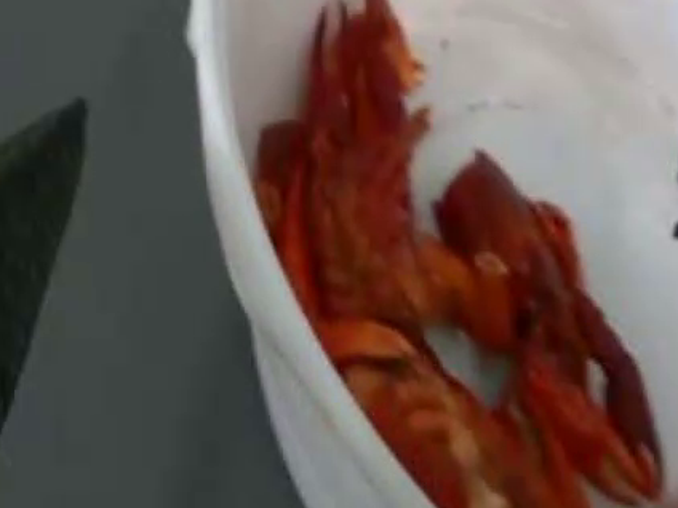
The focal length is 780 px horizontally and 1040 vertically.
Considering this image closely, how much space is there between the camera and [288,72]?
0.23m

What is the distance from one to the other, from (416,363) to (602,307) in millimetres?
93

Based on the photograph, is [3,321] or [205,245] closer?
[3,321]

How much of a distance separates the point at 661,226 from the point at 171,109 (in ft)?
0.55

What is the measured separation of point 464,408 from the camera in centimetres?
18.2

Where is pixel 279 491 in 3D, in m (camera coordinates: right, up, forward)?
(-0.017, -0.048, 0.220)

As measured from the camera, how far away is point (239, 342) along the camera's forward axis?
234 millimetres

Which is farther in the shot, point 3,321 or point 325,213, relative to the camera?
point 325,213

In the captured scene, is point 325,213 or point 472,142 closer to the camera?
point 325,213

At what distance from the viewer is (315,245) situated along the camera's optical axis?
209mm

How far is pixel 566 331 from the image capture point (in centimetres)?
22.7

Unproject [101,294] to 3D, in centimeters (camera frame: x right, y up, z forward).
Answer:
(-7.1, -0.9, 23.2)

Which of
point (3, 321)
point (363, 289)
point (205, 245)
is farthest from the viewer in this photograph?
point (205, 245)

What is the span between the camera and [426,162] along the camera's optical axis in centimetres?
25.8

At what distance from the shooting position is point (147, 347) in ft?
0.75

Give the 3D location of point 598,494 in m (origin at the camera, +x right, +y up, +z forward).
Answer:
(0.073, -0.050, 0.228)

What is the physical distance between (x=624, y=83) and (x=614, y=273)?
5.6 cm

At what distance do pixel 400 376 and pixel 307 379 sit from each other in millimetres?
57

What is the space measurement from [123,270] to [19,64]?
70 mm

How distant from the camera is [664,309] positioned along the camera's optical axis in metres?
0.26

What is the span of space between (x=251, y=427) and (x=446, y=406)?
0.223 ft

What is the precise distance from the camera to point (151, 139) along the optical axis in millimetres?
256

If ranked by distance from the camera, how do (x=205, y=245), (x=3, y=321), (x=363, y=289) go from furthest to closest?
(x=205, y=245) > (x=363, y=289) > (x=3, y=321)
